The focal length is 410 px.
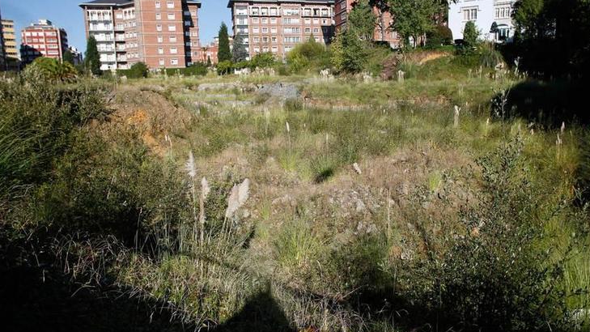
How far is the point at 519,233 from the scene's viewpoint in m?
2.66

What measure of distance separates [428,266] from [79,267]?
2.47 metres

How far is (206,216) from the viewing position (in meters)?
3.95

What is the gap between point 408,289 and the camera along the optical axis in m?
3.07

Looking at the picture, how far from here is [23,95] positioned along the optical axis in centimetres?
509

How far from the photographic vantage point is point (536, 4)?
28762mm

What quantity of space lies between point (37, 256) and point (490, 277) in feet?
9.95

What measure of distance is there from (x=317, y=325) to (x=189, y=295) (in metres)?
0.89

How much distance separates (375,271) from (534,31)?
3073 centimetres

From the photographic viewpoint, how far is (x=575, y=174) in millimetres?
5066

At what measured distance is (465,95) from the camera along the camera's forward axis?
473 inches

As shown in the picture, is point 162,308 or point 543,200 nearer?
point 162,308

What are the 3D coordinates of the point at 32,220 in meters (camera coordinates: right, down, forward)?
(-2.08, 0.43, 3.40)

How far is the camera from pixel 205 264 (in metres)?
3.21

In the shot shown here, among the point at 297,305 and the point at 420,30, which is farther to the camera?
the point at 420,30

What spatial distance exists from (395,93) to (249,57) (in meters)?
62.8

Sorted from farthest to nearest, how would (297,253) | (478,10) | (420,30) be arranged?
1. (478,10)
2. (420,30)
3. (297,253)

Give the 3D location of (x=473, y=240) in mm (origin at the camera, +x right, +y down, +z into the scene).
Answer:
(1242, 514, 2793)

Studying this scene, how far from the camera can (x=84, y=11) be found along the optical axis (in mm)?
79414

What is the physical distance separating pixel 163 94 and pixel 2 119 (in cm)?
557

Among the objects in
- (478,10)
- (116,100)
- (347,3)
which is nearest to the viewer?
(116,100)

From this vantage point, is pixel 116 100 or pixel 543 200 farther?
pixel 116 100

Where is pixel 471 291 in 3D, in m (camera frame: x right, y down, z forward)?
(1.16, 0.82, 2.65)
